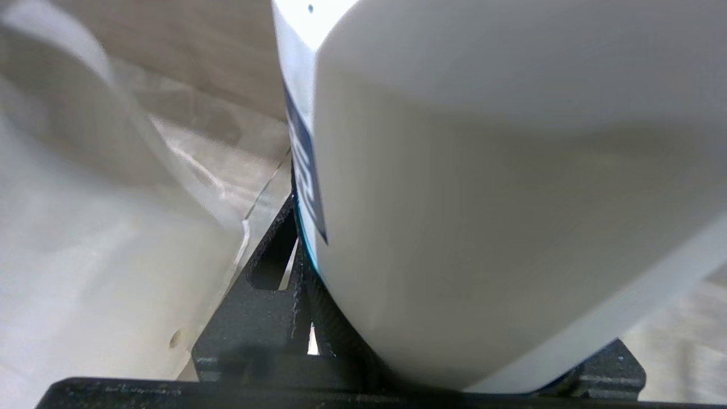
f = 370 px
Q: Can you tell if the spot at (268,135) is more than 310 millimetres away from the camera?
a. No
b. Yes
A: b
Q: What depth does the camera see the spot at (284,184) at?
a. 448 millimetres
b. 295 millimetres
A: a
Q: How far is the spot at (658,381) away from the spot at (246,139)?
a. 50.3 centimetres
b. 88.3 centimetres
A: a
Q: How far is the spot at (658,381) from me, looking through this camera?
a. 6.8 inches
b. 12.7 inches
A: b
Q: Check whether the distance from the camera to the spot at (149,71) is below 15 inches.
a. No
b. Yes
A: a
